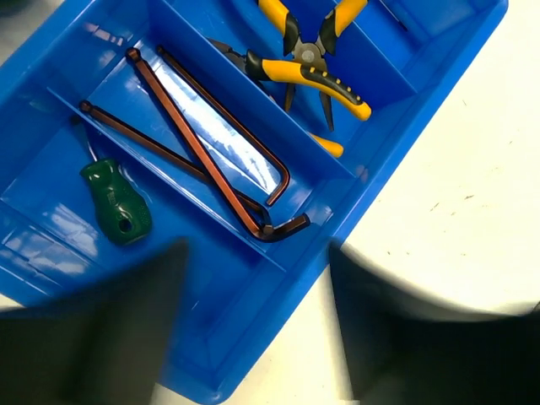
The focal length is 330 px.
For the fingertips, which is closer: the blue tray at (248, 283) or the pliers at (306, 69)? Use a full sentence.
Comparing the blue tray at (248, 283) with the pliers at (306, 69), the fingertips are nearer to the blue tray.

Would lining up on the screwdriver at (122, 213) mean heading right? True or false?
False.

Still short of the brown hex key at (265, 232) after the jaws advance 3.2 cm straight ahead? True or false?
True.

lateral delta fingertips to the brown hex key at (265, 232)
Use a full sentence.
The arm's lateral step to align the jaws with the brown hex key at (265, 232) is 0.2 cm right.

